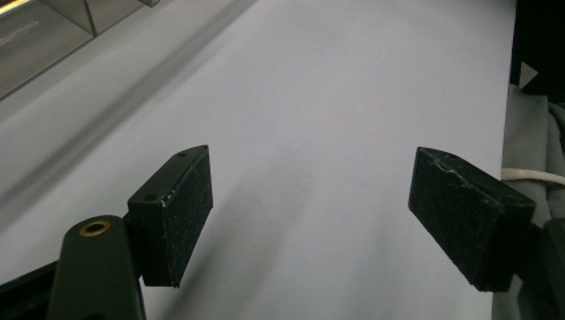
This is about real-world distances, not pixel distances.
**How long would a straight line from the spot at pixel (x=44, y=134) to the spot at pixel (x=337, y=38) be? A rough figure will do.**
approx. 0.18 m

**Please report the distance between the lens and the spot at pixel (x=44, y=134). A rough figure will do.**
approx. 0.13 m

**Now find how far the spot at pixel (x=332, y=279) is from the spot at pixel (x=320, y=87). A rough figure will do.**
approx. 0.11 m

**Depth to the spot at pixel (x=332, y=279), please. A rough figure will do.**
approx. 0.13 m

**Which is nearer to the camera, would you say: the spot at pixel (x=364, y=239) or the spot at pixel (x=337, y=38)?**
the spot at pixel (x=364, y=239)

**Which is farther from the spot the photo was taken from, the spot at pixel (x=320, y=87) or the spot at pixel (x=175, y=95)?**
the spot at pixel (x=320, y=87)

